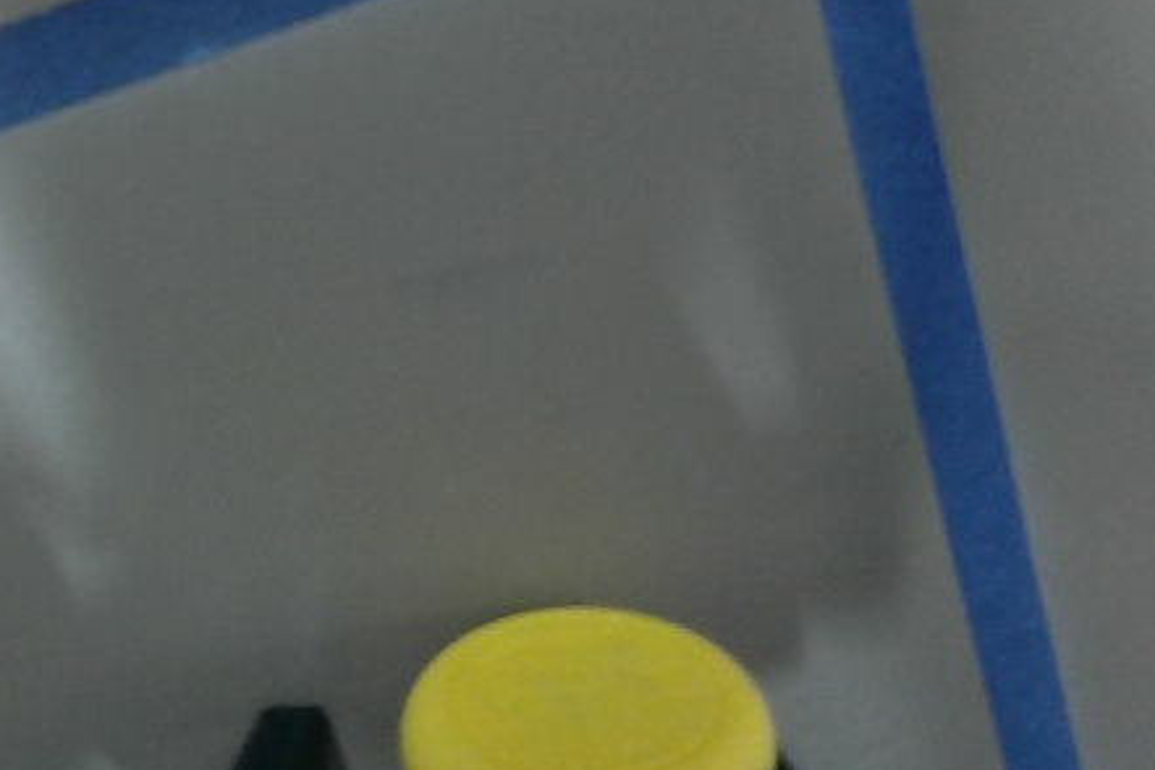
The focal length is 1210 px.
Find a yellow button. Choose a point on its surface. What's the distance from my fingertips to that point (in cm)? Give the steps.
Where the fingertips would meet: pixel (499, 765), depth ≈ 16.0 cm
Yellow button: pixel (598, 742), depth ≈ 12.3 cm
Forward = object depth − fingertip depth = 12.3 − 16.0 = -3.7 cm
Right of the fingertips ≈ 0.7 cm
Down from the fingertips ≈ -1.6 cm
Distance = √(forward² + right² + down²) = √((-3.7)² + 0.7² + (-1.6)²) = 4.1 cm
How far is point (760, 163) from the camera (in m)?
0.14
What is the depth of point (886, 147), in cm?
14.0
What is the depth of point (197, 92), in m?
0.13
